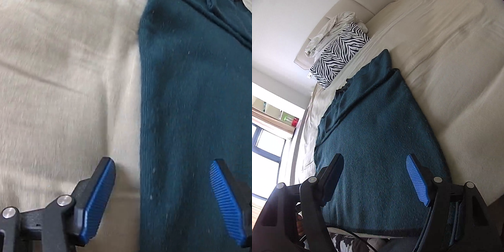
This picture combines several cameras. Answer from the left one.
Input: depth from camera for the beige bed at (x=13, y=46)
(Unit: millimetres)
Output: 105 mm.
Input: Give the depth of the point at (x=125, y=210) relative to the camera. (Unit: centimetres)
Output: 11.8 cm.
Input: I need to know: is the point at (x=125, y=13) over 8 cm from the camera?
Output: Yes.
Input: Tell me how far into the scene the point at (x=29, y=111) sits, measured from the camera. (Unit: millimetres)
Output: 105 mm.
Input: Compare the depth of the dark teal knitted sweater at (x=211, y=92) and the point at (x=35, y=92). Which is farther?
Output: The dark teal knitted sweater at (x=211, y=92).
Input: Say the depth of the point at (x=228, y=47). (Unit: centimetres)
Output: 25.0 cm.
